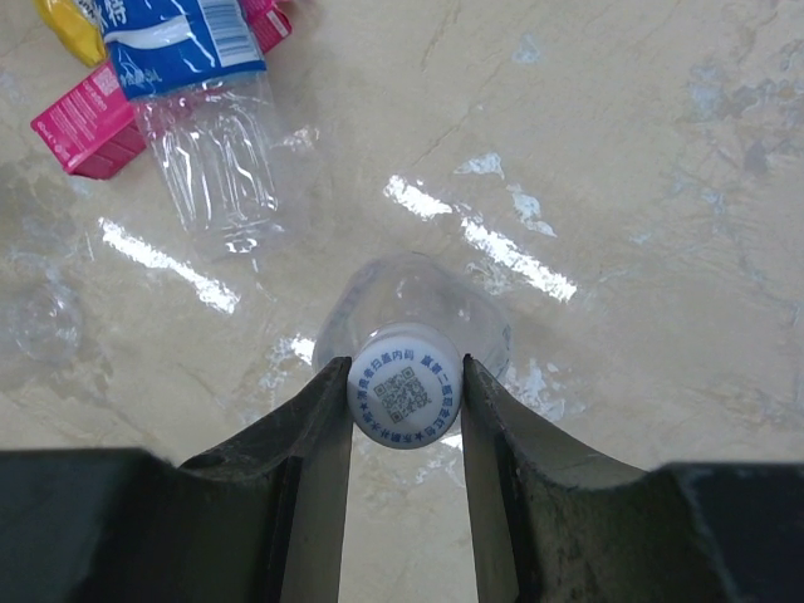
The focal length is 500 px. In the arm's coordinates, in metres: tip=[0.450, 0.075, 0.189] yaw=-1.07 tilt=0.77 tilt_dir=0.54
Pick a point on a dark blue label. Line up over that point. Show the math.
Dark blue label: at (168, 44)
Going straight down, the gripper lands at: (407, 368)
Gap right in the image ≈ -0.118 m
Gap up in the image ≈ 0.134 m
Image right, in the arm's axes = (cos(yaw), sin(yaw)) = (cos(-1.07), sin(-1.07)) = (0.480, -0.877)
Image up, in the arm's axes = (-sin(yaw), cos(yaw)) = (0.877, 0.480)
Move = gap right * image right + gap up * image up = -0.118 * (0.480, -0.877) + 0.134 * (0.877, 0.480) = (0.061, 0.168) m
Target = tip + move = (0.450, 0.075) + (0.061, 0.168) = (0.511, 0.243) m
Distance to move = sqrt(0.061^2 + 0.168^2) = 0.179 m
Lined up to begin with (within 0.02 m)? 0.179 >= 0.02, so no
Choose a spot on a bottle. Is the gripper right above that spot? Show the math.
Bottle: at (189, 62)
Going straight down, the gripper lands at: (407, 368)
Gap right in the image ≈ -0.110 m
Gap up in the image ≈ 0.128 m
Image right, in the arm's axes = (cos(yaw), sin(yaw)) = (cos(-1.07), sin(-1.07)) = (0.480, -0.877)
Image up, in the arm's axes = (-sin(yaw), cos(yaw)) = (0.877, 0.480)
Move = gap right * image right + gap up * image up = -0.110 * (0.480, -0.877) + 0.128 * (0.877, 0.480) = (0.059, 0.158) m
Target = tip + move = (0.450, 0.075) + (0.059, 0.158) = (0.509, 0.233) m
Distance to move = sqrt(0.059^2 + 0.158^2) = 0.169 m
Lined up (within 0.02 m)? 0.169 >= 0.02, so no
